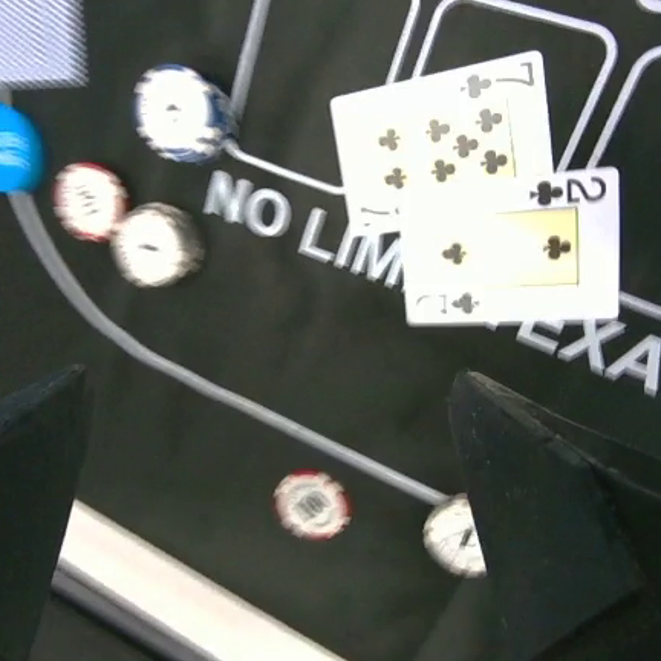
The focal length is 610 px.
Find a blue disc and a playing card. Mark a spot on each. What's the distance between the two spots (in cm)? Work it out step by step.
Blue disc: pixel (0, 147), depth ≈ 34.0 cm
Playing card: pixel (527, 248), depth ≈ 25.4 cm
Difference across the image ≈ 27.2 cm
Depth difference = 34.0 − 25.4 = 8.6 cm
Total distance = √(difference across the image² + depth difference²) = √(27.2² + 8.6²) = 28.5 cm
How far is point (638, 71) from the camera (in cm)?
22.3
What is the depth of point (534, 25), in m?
0.232
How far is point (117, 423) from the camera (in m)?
0.369
